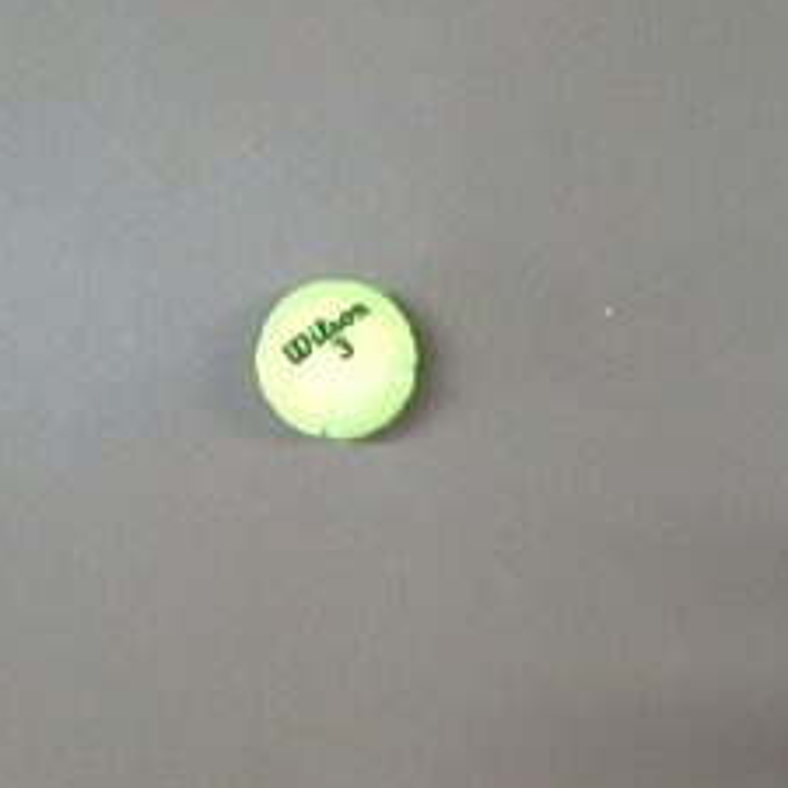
> What's the grasp width for the tennis ball seen at <341, 337>?
0.066 m.
> What's the z-distance of the tennis ball seen at <341, 337> from the camera?
0.562 m.
